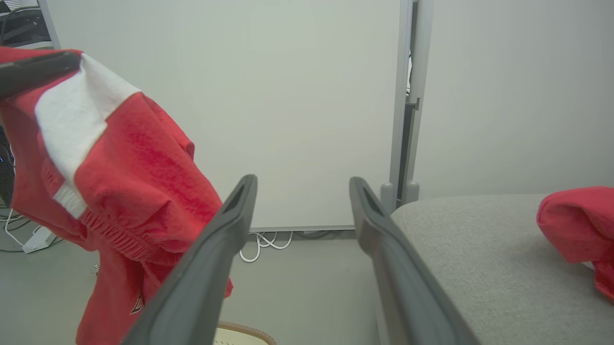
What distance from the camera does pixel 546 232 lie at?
0.24 metres

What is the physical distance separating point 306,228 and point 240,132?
0.41m

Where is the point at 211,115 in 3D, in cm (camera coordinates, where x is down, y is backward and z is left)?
(-16.9, -70.8, 28.4)

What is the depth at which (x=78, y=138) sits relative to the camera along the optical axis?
0.13 metres

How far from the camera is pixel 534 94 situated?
0.62 meters

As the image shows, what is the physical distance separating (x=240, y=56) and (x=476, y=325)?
71.5 cm

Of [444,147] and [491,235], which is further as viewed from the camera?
[444,147]

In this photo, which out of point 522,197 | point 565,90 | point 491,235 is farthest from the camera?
point 565,90

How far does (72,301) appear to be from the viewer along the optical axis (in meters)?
0.70

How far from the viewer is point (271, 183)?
2.587 feet

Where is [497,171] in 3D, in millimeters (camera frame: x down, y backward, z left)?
(2, -719, -601)

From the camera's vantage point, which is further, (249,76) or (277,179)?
(277,179)

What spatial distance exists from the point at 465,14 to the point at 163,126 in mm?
726

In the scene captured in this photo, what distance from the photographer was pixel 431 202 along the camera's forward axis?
454 millimetres

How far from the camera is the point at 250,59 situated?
2.092 ft

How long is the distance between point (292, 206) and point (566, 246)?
0.67 meters

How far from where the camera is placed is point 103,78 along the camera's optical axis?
14.9cm

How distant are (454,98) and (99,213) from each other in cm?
77.2

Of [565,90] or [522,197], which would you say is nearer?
[522,197]

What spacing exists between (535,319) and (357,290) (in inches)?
20.35

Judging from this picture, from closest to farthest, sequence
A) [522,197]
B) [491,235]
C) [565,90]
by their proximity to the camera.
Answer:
1. [491,235]
2. [522,197]
3. [565,90]

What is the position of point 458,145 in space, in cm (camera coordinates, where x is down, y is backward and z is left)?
(-7.7, -69.6, -46.0)

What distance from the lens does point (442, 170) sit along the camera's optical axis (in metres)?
0.73
